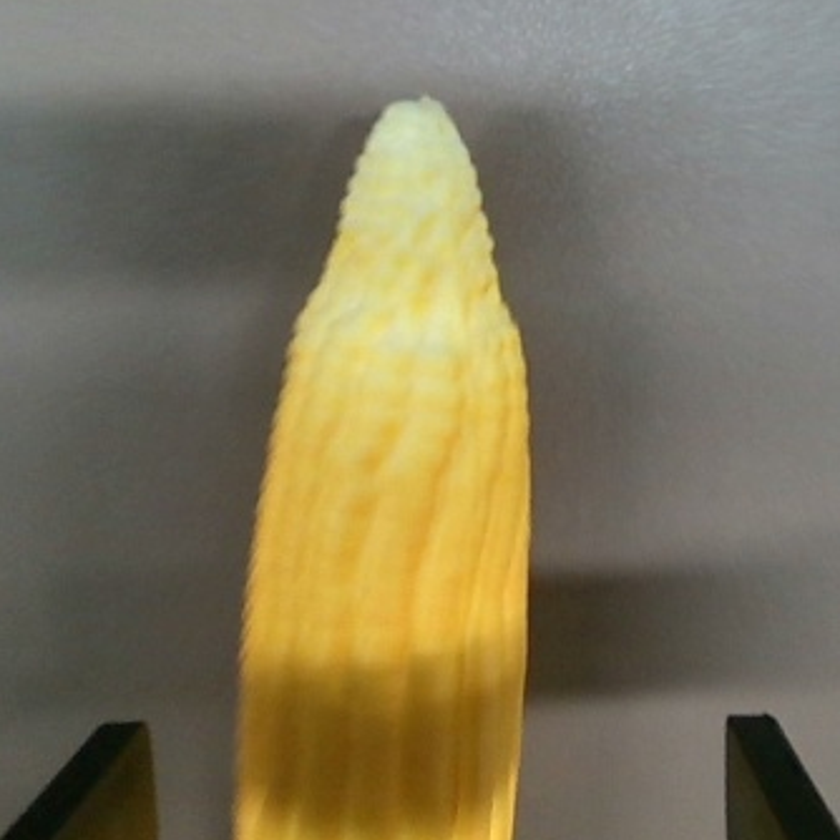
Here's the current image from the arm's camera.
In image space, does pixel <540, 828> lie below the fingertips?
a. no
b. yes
b
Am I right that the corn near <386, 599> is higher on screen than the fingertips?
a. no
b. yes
b
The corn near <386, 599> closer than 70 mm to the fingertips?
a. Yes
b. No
a
